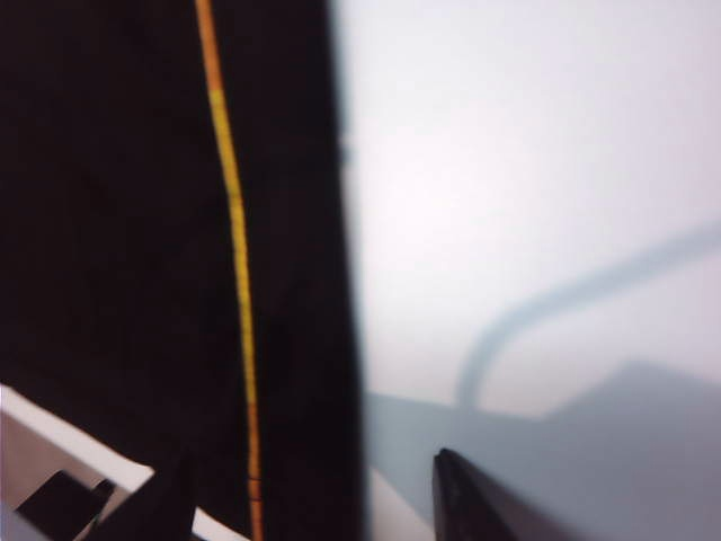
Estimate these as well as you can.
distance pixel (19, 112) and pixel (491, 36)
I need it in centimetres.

17.0 cm

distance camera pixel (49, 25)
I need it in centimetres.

15.5 cm

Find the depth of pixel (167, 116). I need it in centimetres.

13.5 cm

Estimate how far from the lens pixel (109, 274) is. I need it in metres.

0.170 m

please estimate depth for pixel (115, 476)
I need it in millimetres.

206 mm

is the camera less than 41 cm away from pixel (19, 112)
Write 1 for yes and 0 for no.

1

